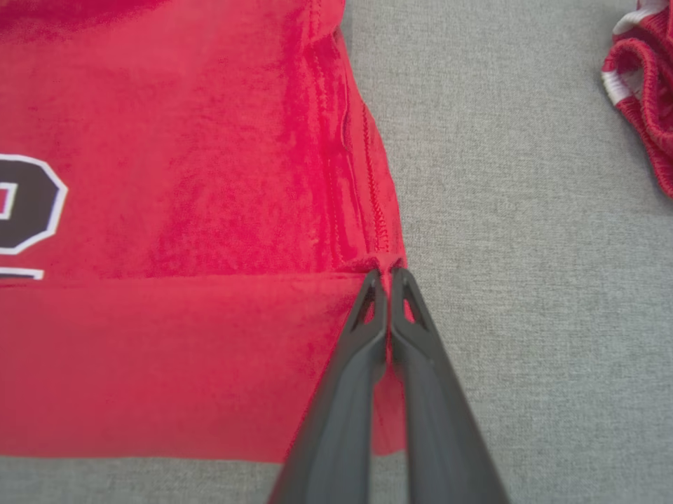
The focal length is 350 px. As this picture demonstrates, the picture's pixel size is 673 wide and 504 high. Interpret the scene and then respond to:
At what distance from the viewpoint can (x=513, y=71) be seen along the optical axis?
0.191 metres

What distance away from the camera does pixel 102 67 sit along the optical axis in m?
0.179

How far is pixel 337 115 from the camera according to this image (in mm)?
165

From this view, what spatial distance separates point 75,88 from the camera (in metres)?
0.177

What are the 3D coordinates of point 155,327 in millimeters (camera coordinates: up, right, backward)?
(-29, -70, -142)

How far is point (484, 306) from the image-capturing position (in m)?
0.153

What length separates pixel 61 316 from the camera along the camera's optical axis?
0.145 meters

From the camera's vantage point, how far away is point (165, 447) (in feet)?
0.478

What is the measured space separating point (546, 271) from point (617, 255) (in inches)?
1.59

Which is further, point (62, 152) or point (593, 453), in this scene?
point (62, 152)

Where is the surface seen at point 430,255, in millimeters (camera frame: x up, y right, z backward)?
(-2, 44, -159)

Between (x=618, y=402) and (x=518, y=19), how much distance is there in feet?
0.745

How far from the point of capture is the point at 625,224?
162mm

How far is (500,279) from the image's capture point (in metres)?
0.156

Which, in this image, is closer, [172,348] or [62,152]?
[172,348]

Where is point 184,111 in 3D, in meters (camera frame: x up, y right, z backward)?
(0.068, -0.073, -0.174)

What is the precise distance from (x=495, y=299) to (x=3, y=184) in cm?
22.6

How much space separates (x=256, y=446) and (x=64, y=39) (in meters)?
0.220

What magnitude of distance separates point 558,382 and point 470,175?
0.349 feet

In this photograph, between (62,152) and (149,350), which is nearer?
(149,350)

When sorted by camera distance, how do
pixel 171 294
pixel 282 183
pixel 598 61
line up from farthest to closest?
pixel 598 61
pixel 282 183
pixel 171 294

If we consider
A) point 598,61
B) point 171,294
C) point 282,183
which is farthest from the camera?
point 598,61

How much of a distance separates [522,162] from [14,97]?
25.5cm
